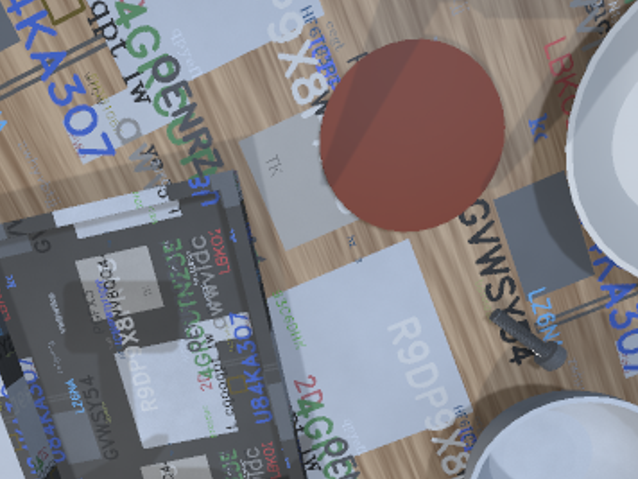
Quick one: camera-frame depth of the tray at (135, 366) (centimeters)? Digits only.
28.1
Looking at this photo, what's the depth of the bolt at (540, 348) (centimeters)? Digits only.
28.6
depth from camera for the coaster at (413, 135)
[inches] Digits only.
10.9
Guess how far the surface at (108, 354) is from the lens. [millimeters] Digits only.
279
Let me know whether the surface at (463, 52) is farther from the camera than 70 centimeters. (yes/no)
No
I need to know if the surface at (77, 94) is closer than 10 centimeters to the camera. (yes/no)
No
